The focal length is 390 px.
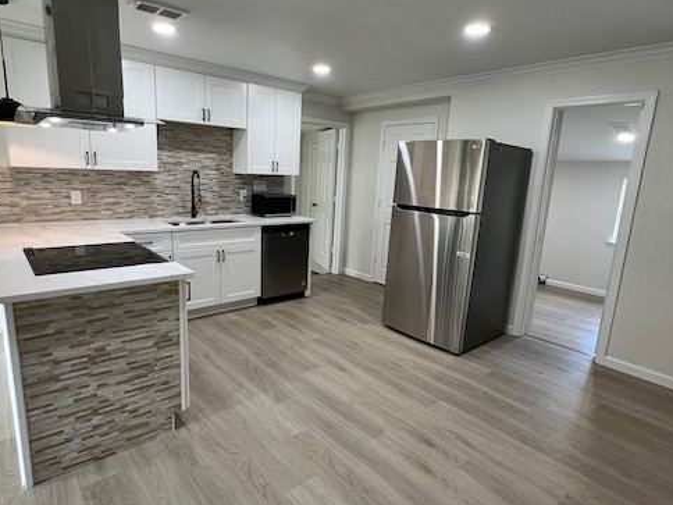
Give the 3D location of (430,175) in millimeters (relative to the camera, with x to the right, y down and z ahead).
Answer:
(781, -644, 3299)

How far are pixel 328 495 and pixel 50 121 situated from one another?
8.34 ft

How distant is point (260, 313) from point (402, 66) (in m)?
2.75

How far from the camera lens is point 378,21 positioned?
2569 millimetres

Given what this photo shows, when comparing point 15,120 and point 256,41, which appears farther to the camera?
point 256,41

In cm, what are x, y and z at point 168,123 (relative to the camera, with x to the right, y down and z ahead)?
(-166, -127, 377)

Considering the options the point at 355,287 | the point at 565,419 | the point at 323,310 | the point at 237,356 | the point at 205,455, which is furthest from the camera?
the point at 355,287

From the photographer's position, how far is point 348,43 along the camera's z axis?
303 centimetres

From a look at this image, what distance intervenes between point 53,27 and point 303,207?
465cm

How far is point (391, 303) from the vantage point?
371cm

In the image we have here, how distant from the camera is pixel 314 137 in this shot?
6.23 m

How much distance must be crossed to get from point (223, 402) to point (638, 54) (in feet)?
12.5

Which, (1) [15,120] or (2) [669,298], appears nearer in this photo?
(1) [15,120]

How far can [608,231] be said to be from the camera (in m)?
5.38

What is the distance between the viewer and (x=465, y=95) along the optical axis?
3946mm

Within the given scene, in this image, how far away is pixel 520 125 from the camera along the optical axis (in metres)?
3.62

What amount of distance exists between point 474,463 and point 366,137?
14.1 feet

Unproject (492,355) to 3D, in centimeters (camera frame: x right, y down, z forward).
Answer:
(132, 87, 336)

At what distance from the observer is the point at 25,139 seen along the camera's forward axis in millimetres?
2890

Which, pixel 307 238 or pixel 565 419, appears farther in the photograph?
pixel 307 238

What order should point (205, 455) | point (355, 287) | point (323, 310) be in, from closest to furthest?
point (205, 455) → point (323, 310) → point (355, 287)

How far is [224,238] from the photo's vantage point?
12.4 feet

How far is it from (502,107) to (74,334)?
3.81 metres
